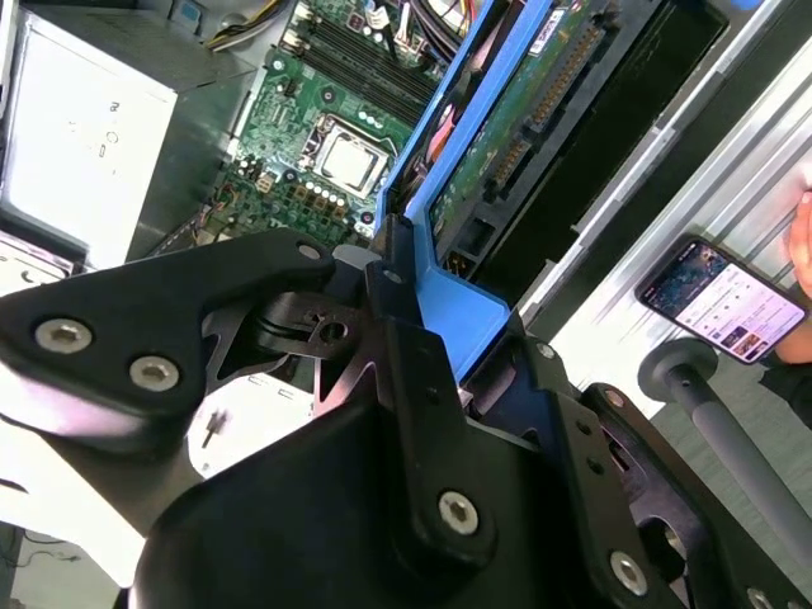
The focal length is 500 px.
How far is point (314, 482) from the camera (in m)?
0.067
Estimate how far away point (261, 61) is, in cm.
39.7
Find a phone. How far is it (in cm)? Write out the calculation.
Position in the image: (706, 292)
Edges: (698, 336), (744, 268)
Apparent size = sqrt((744 - 698)**2 + (336 - 268)**2) = 82 px
Physical size ~ 7.8 cm
Distance from the camera = focal length * physical size / apparent size = 500 * 7.8 / 82 = 47.6 cm
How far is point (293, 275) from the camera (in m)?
0.101
